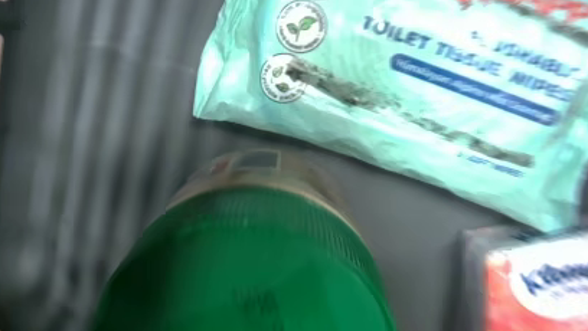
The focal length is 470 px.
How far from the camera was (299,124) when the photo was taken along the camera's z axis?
0.472ft

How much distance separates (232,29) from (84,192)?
0.276 feet

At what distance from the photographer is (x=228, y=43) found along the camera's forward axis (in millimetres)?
144

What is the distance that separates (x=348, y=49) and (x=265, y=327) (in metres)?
0.08

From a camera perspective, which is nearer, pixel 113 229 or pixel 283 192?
pixel 283 192

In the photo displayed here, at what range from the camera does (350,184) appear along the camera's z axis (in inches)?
6.77

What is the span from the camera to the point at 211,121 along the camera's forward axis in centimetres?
16.7

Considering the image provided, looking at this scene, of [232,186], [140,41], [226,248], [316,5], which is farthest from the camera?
[140,41]

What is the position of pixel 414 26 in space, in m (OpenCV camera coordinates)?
(0.032, -0.038, 0.133)

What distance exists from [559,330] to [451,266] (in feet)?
0.13

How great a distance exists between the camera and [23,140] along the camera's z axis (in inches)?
6.28

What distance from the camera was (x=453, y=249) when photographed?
17.7cm

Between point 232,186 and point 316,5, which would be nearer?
point 232,186

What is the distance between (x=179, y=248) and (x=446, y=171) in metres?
0.09

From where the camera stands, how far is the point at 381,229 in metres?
0.17

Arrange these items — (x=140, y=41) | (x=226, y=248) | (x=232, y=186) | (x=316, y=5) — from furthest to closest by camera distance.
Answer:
(x=140, y=41) → (x=316, y=5) → (x=232, y=186) → (x=226, y=248)

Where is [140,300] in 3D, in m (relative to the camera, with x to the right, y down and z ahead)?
(-0.031, 0.027, 0.090)

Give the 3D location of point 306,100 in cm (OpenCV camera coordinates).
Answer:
(0.3, -1.9, 14.0)

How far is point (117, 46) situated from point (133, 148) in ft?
0.12

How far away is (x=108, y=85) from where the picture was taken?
0.535 ft

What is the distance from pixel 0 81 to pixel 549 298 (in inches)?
7.49

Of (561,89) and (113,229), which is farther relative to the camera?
(113,229)

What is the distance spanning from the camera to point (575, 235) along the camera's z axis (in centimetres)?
15.3
